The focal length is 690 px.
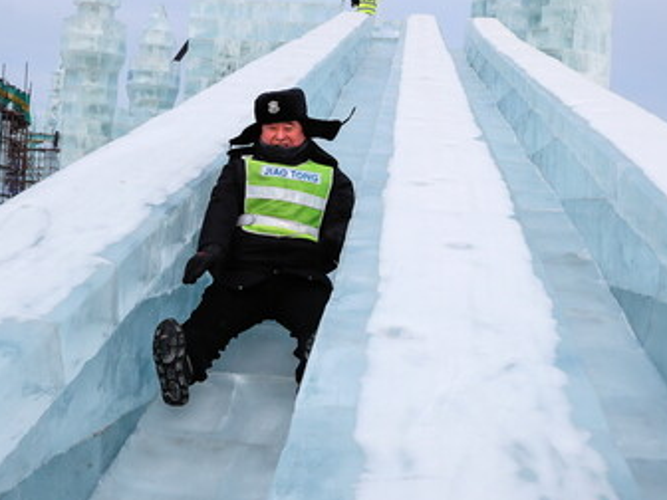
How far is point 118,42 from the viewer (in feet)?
70.9

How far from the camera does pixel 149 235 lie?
2.44 meters

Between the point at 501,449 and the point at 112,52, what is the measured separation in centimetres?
2211

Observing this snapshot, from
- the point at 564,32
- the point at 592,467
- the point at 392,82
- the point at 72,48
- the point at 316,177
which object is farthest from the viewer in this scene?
the point at 72,48

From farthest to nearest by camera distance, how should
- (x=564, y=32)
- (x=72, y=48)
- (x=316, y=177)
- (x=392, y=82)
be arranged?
(x=72, y=48), (x=564, y=32), (x=392, y=82), (x=316, y=177)

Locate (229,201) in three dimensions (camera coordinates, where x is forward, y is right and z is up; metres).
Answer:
(2.71, -0.42, 0.19)

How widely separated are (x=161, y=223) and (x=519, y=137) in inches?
146

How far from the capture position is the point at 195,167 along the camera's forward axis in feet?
10.1

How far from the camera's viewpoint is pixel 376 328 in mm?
2068

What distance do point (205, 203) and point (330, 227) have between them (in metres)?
0.62

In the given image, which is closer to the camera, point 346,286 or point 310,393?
point 310,393

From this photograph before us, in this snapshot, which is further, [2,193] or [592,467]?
[2,193]

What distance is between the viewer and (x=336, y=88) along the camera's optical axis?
7151 millimetres

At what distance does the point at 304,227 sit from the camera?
2.79 metres

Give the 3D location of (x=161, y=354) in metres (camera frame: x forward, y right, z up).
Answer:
(2.21, -0.56, -0.33)

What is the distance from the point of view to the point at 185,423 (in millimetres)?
2271

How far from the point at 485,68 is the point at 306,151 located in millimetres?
6082

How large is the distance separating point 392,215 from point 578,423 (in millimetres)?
1401

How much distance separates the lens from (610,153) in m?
3.19

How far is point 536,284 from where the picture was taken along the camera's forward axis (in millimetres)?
2368

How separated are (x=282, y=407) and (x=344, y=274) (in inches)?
20.0

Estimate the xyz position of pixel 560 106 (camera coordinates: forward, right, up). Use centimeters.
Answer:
(427, 138, 88)

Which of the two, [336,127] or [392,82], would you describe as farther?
[392,82]
